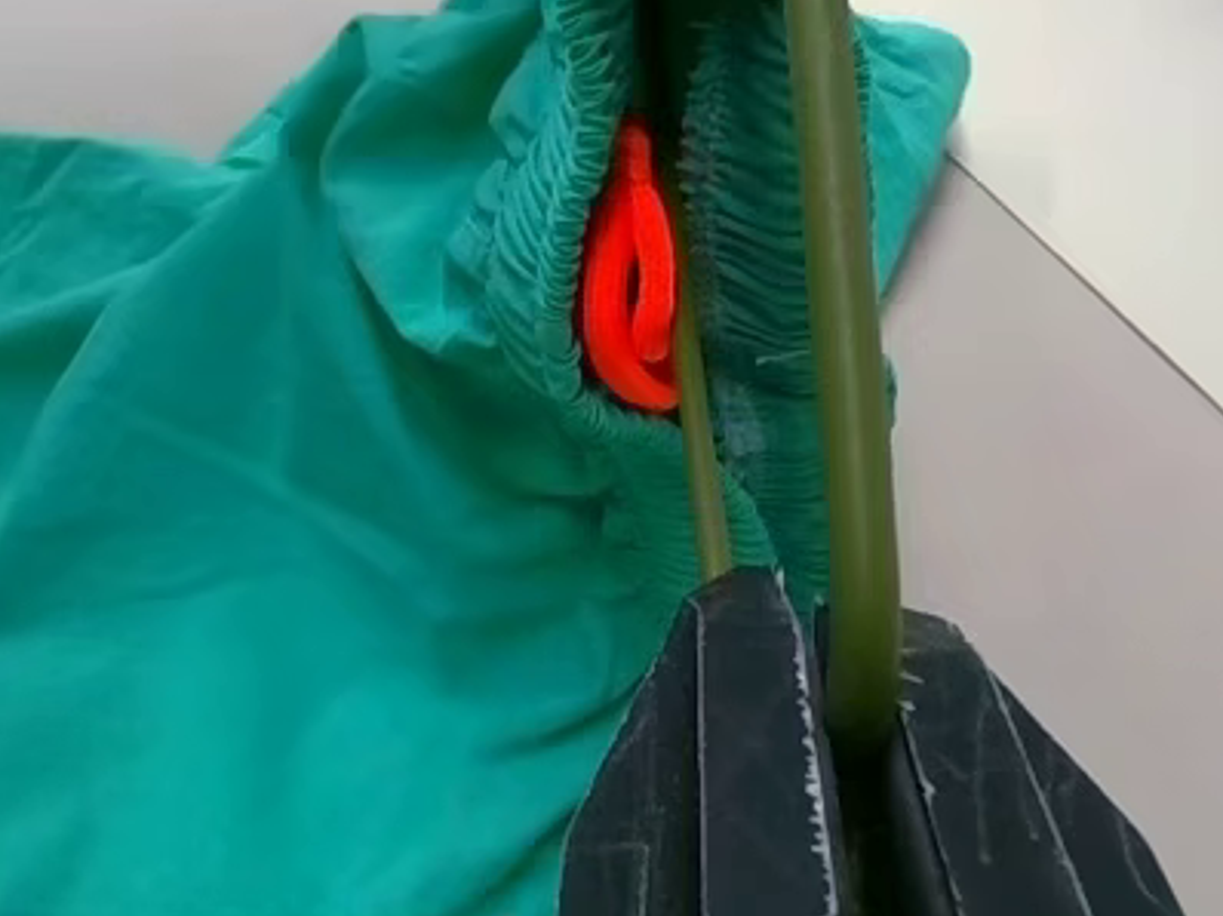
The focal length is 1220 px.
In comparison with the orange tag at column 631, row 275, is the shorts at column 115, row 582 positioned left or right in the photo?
left
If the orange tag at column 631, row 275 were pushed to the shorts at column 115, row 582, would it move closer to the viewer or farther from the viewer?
farther
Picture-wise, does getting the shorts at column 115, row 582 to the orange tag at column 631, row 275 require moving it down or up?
up
